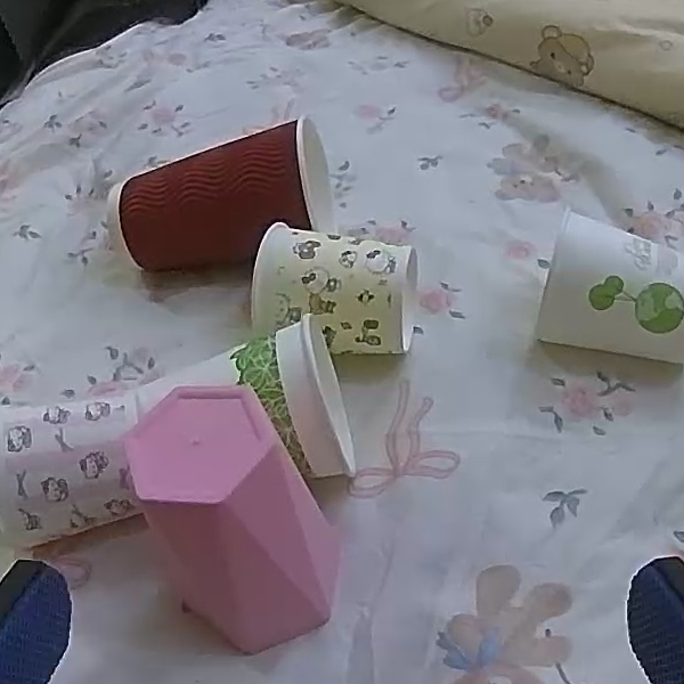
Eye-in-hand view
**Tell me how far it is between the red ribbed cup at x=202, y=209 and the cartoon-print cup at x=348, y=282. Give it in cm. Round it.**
Roughly 11 cm.

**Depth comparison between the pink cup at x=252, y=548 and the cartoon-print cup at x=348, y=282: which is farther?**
The cartoon-print cup.

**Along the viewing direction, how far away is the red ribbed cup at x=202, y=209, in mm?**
Roughly 387 mm.

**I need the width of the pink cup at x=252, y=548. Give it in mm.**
Roughly 49 mm.

